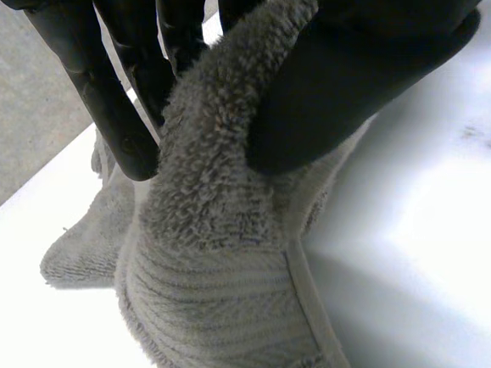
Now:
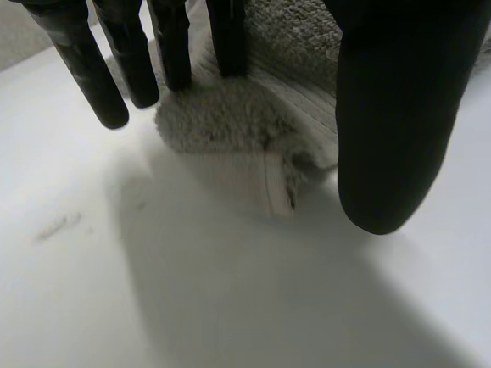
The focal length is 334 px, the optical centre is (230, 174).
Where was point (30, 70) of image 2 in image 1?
out of view
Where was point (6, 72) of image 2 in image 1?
out of view
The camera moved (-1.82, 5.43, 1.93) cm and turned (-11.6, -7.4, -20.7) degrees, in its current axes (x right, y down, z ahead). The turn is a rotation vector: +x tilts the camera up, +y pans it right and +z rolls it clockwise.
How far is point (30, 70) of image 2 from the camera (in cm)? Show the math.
In image 1: out of view, so can't triangulate
Depth by eye: about 52.1 cm
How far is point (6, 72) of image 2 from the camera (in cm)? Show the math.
In image 1: out of view, so can't triangulate
Depth by eye: about 57.2 cm
